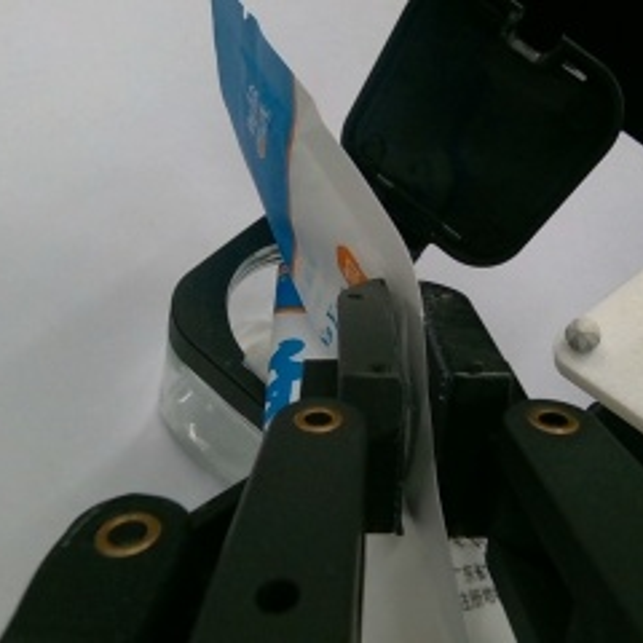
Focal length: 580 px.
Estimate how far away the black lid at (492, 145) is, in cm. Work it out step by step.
Actual span ≈ 7.2 cm
Opposite edges: (385, 49), (559, 205)
Span in pixels = √((559 − 385)² + (205 − 49)²) = 234 px
Depth = focal length × actual span ÷ span in pixels = 580 × 7.2 ÷ 234 = 17.8 cm
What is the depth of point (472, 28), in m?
0.166
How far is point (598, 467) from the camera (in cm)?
6.5
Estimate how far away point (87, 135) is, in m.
0.296
